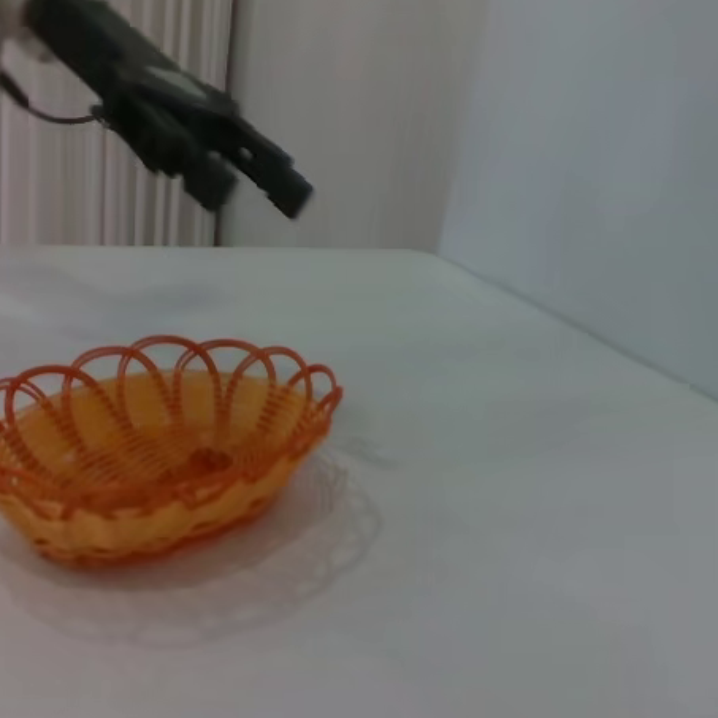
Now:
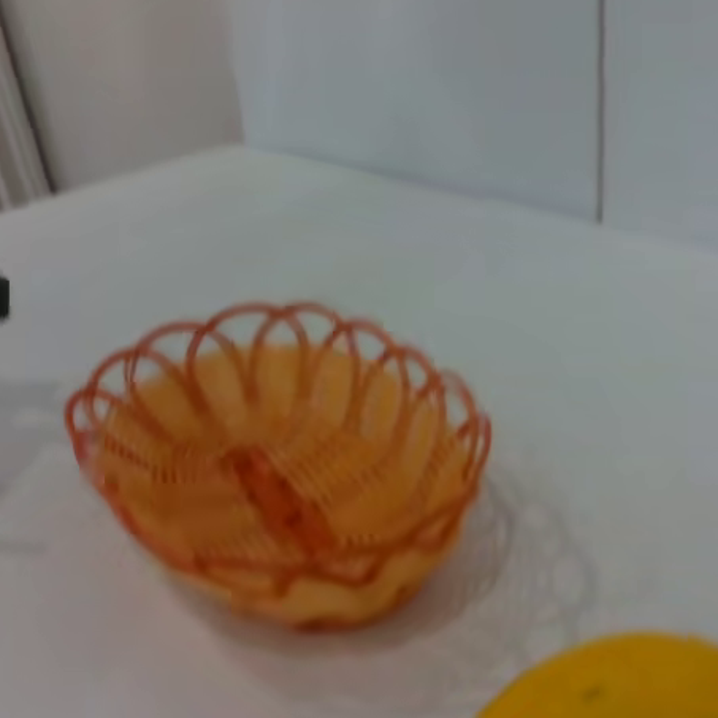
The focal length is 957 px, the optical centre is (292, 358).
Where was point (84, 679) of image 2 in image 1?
[236, 671]
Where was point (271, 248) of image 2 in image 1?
[451, 354]
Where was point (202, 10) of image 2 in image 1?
[425, 125]
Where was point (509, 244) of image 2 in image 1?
[685, 424]
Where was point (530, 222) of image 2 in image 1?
[708, 411]
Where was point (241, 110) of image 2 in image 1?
[444, 223]
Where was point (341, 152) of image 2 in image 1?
[531, 290]
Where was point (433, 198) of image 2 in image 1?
[614, 359]
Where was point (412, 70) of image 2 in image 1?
[631, 237]
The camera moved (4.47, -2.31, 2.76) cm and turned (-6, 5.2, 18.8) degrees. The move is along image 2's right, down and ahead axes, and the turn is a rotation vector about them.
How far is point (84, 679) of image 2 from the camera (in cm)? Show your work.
Same point in image 1: (236, 671)
Lens distortion: small
With the camera's turn undone = (236, 671) rotated by (6, -5.2, -18.8) degrees = (238, 581)
Disparity in x = 238 - 84 = 154 px
Pixels from centre = 238 - 292 = -54 px
Depth = (focal length * move right - pixels from centre * move ahead) / disparity = (957 * 4.47 - (-54) * 2.76) / 154 = (4277.79 - (-149.04)) / 154 = 4426.83 / 154 = 28.7 cm
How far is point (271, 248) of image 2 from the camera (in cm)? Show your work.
Same point in image 1: (451, 354)
Lens distortion: small
With the camera's turn undone = (451, 354) rotated by (6, -5.2, -18.8) degrees = (339, 219)
Disparity in x = 339 - 271 = 68 px
Pixels from centre = 339 - 292 = 47 px
Depth = (focal length * move right - pixels from centre * move ahead) / disparity = (957 * 4.47 - 47 * 2.76) / 68 = (4277.79 - 129.72) / 68 = 4148.07 / 68 = 61.0 cm
